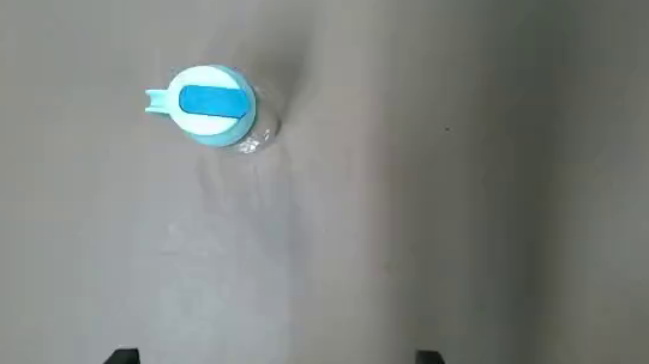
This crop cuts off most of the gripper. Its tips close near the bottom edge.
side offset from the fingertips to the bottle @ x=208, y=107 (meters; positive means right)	-0.07
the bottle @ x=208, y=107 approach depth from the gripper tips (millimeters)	212
